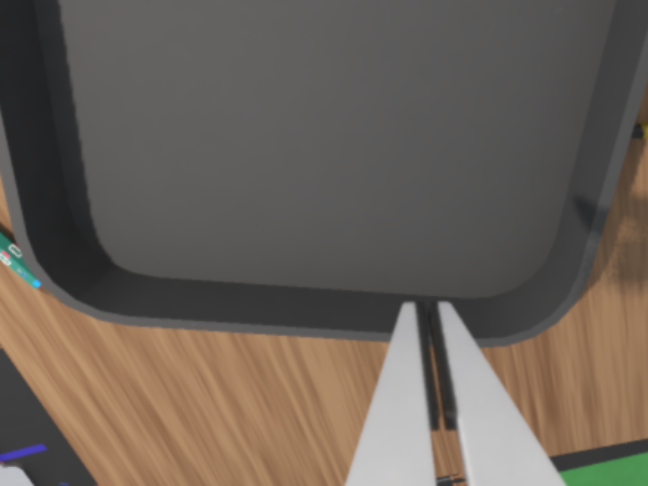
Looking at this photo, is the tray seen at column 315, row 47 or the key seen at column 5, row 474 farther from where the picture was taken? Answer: The key
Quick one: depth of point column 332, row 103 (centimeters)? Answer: 22.5 centimeters
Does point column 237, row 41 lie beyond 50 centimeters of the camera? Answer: Nope
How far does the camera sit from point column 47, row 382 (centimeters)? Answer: 32.0 centimeters
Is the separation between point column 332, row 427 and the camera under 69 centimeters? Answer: Yep
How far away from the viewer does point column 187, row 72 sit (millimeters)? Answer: 225 millimeters
